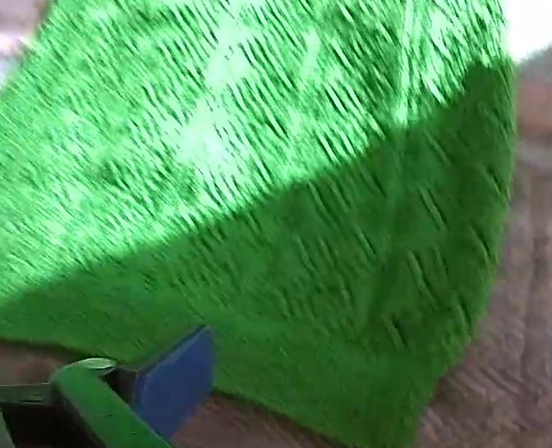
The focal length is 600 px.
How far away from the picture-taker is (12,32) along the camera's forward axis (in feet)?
1.82

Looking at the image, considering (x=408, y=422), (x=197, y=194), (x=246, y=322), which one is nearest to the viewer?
(x=408, y=422)

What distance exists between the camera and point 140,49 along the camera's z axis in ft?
1.54

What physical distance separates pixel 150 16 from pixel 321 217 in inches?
9.52

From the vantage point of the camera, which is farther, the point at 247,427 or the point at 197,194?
the point at 197,194

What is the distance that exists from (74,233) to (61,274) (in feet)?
0.10

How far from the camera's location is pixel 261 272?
35.4 centimetres

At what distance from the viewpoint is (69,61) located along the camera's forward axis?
0.49 metres

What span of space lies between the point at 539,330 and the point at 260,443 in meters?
0.15

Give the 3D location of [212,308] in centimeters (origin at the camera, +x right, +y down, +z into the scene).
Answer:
(-3.6, 4.7, 34.2)

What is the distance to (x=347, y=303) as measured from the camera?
0.33 m

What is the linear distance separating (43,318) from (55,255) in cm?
4.4

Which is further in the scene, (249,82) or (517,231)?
(249,82)

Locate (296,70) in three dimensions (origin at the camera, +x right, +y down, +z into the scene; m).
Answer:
(0.013, -0.106, 0.421)

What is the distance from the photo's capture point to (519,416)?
0.881 ft

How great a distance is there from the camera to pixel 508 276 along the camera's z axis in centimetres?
30.6

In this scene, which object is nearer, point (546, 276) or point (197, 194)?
point (546, 276)

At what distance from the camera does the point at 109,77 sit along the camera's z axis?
469mm

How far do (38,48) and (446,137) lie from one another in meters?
0.37

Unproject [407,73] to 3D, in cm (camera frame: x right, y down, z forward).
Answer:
(8.4, -9.7, 38.2)

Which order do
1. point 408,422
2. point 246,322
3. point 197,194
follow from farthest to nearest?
point 197,194, point 246,322, point 408,422

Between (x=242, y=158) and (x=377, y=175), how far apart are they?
3.54 inches

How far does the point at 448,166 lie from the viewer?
343 mm
